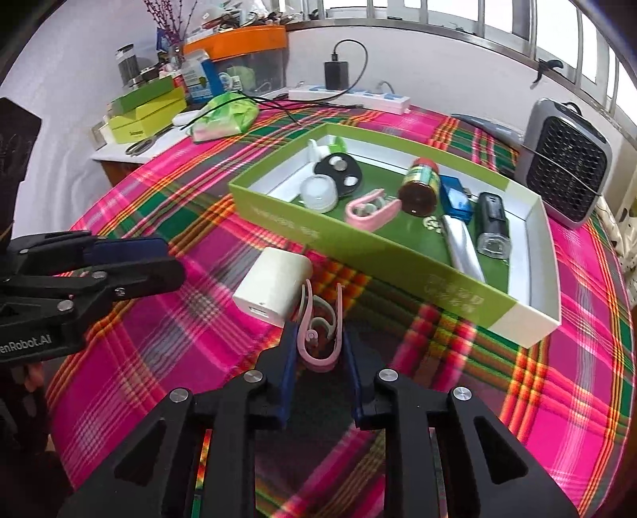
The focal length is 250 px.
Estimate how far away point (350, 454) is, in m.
0.090
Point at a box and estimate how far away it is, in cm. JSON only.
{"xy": [525, 313], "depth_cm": 9.4}
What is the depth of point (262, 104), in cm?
44.1
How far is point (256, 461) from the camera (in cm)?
8.9
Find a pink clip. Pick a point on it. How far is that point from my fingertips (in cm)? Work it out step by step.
Where the fingertips would meet: pixel (318, 335), depth ≈ 12.9 cm
Pink clip: pixel (368, 212), depth ≈ 17.3 cm
Forward = object depth - fingertip depth = 17.3 - 12.9 = 4.4 cm
Right of the fingertips ≈ 3.6 cm
Down from the fingertips ≈ -7.6 cm
Total distance = √(forward² + right² + down²) = √(4.4² + 3.6² + (-7.6)²) = 9.5 cm
